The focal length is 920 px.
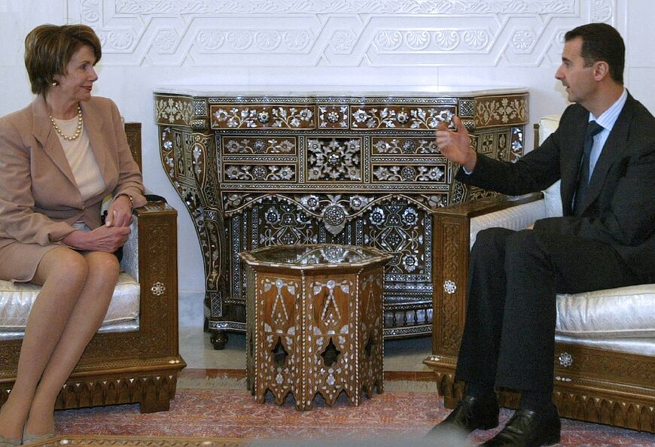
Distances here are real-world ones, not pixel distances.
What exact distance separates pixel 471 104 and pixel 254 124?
0.92 meters

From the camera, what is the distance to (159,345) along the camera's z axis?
328 cm

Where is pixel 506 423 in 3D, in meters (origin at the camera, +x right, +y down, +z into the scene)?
(0.59, 0.66, 3.02)

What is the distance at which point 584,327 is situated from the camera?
9.64ft

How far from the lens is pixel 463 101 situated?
3.82m

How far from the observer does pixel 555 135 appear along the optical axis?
11.2 ft

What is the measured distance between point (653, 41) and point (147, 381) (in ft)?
9.08

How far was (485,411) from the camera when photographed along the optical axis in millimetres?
3059

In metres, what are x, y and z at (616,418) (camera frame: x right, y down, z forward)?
(0.94, 0.64, 2.99)

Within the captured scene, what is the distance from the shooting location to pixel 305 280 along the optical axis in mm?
3244

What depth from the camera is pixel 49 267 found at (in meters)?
3.02

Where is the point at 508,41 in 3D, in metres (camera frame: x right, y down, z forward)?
(0.85, -0.86, 4.31)

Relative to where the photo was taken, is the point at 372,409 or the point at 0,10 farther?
the point at 0,10

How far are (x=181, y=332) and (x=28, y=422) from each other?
5.20 feet

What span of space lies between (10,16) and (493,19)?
2.31 meters

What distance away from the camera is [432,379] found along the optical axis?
3.69 m

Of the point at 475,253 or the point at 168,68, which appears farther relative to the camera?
the point at 168,68

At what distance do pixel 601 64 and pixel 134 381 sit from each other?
196 cm

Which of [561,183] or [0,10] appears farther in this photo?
[0,10]

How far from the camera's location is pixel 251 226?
430 centimetres

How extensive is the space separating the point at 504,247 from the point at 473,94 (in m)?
1.01
